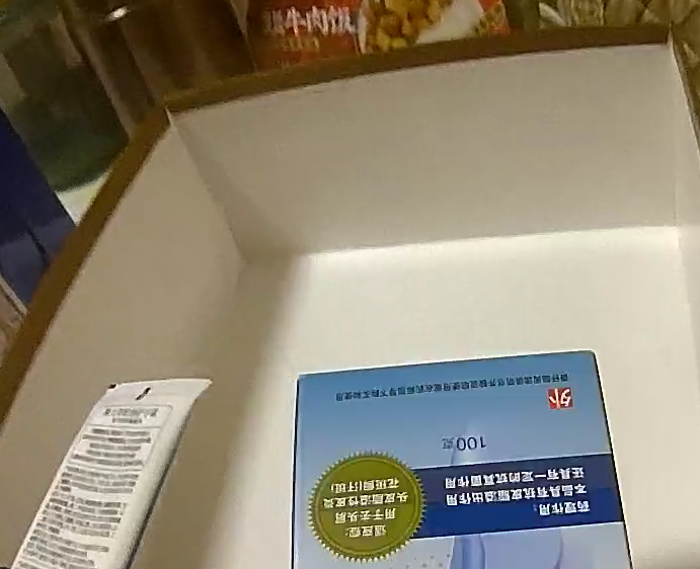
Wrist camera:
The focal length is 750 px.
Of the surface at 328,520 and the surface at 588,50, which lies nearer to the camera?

The surface at 328,520.

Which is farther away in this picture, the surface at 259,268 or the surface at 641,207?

The surface at 259,268.

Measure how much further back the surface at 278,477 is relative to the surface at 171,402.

Around 116 millimetres.

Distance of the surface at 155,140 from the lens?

Around 357 millimetres.

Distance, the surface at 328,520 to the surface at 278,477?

Around 203 millimetres.

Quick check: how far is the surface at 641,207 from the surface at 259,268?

Around 209 millimetres.

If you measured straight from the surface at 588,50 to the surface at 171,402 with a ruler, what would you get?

Around 222 millimetres.

